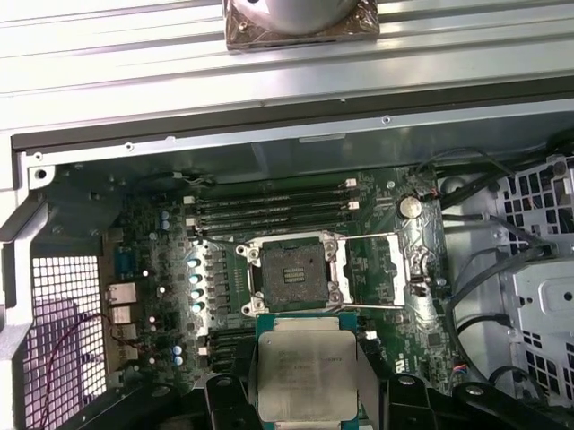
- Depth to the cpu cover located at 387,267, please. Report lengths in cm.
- Roughly 32.9 centimeters from the viewpoint.
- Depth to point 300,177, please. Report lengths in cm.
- Roughly 33.4 centimeters from the viewpoint.
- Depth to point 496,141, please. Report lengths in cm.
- Roughly 27.9 centimeters from the viewpoint.
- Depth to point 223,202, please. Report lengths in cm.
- Roughly 33.5 centimeters from the viewpoint.
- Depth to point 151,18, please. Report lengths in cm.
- Roughly 37.3 centimeters from the viewpoint.
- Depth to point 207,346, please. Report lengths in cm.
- Roughly 31.3 centimeters from the viewpoint.
